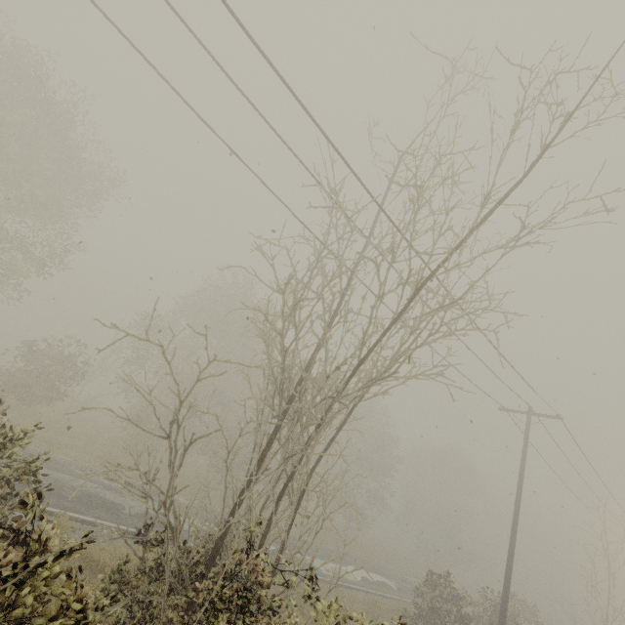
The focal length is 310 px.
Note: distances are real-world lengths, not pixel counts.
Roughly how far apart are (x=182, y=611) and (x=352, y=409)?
5195 mm

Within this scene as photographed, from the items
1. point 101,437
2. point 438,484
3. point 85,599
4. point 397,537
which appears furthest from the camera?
point 397,537

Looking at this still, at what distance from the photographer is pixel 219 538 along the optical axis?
642 cm

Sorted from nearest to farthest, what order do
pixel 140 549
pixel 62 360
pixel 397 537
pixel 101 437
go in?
pixel 140 549 < pixel 62 360 < pixel 101 437 < pixel 397 537

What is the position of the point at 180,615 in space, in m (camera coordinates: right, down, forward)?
(-2.48, 5.67, 5.85)

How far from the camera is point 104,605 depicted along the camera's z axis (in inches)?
175

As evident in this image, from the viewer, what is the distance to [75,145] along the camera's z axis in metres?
21.2

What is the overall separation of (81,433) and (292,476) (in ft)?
79.1

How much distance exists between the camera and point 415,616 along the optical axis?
1497cm

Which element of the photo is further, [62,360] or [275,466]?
[275,466]

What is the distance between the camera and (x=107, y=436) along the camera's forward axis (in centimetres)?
2770

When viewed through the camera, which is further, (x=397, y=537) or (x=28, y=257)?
(x=397, y=537)

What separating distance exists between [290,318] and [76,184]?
72.2 ft

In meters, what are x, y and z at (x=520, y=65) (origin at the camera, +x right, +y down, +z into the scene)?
(3.13, -3.72, 4.71)

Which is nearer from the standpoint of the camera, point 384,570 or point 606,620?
point 606,620

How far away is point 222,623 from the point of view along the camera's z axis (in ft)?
13.4

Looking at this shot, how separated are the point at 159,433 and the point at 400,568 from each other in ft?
93.8

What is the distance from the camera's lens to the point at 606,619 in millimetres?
19188
